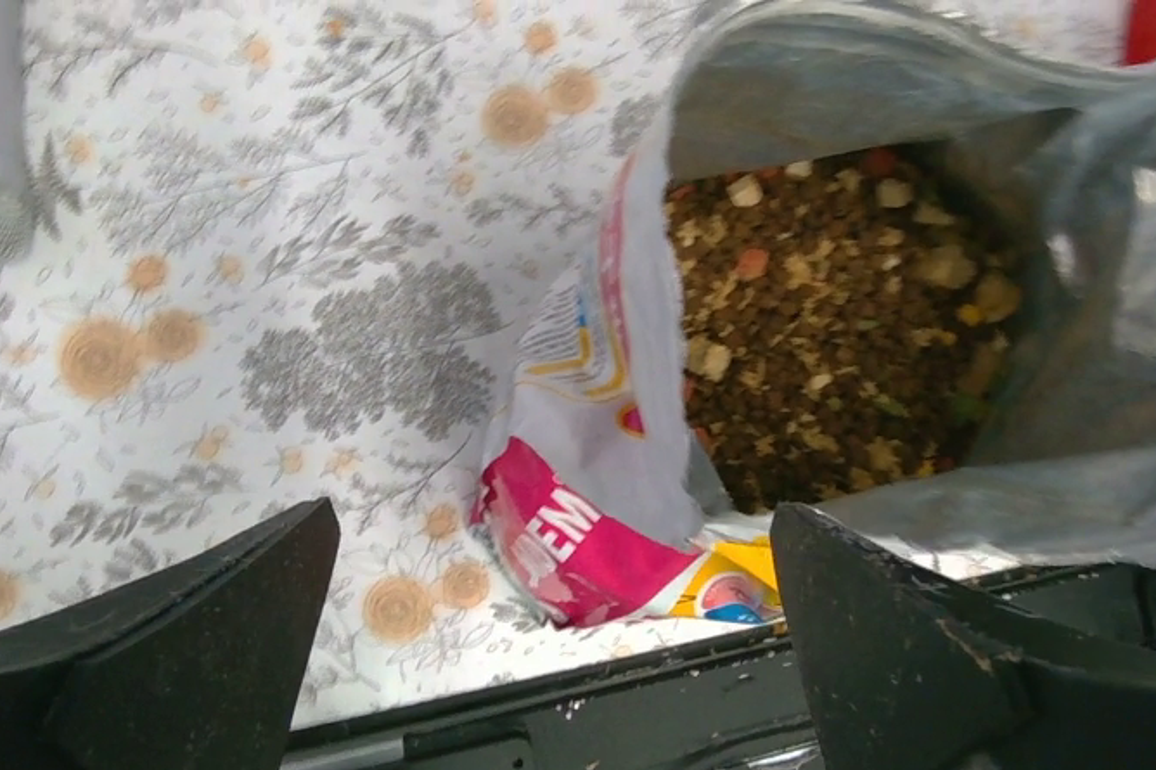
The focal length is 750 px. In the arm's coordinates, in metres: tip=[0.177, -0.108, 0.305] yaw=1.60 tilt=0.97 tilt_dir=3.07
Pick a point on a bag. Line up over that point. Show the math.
Bag: pixel (1127, 165)
Where the gripper would land: (499, 502)
Offset right in the image ≈ 0.182 m
Offset up in the image ≈ 0.105 m
Image right, in the arm's axes = (cos(yaw), sin(yaw)) = (cos(1.60), sin(1.60)) = (-0.029, 1.000)
Image up, in the arm's axes = (-sin(yaw), cos(yaw)) = (-1.000, -0.029)
Move = offset right × image right + offset up × image up = 0.182 × (-0.029, 1.000) + 0.105 × (-1.000, -0.029) = (-0.110, 0.179) m
New position = tip + move = (0.177, -0.108) + (-0.110, 0.179) = (0.067, 0.071) m
Distance to move = √((-0.110)² + 0.179²) = 0.210 m
Lined up already (within 0.02 m)? 0.210 ≥ 0.02, so no
